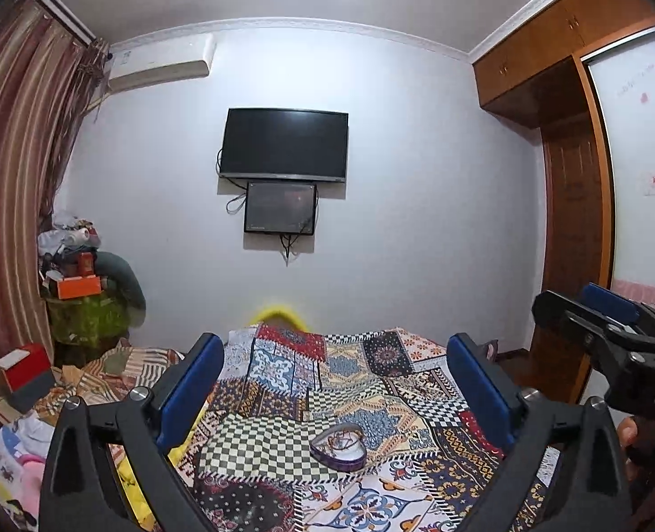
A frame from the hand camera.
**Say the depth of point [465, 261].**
The depth is 176.1 centimeters.

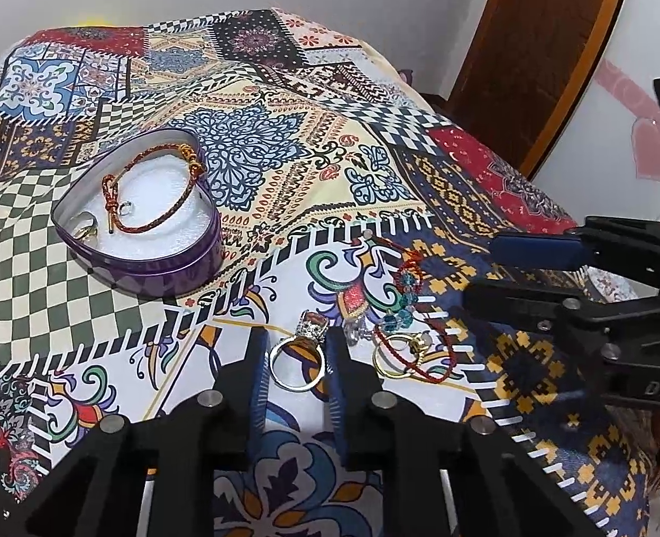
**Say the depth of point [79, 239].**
The depth is 13.4 centimeters.

